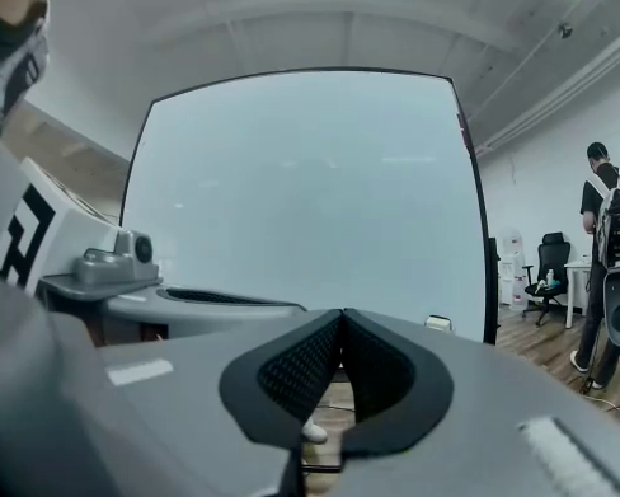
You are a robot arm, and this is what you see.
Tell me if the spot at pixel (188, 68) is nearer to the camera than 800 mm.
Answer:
Nope.
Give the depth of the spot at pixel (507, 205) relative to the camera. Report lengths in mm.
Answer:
2499 mm.
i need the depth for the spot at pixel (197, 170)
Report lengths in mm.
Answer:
562 mm.
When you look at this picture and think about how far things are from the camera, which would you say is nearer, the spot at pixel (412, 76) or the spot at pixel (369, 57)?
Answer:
The spot at pixel (412, 76).
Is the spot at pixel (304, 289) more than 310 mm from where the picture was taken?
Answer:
Yep.
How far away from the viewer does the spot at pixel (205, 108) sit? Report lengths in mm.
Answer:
573 mm.
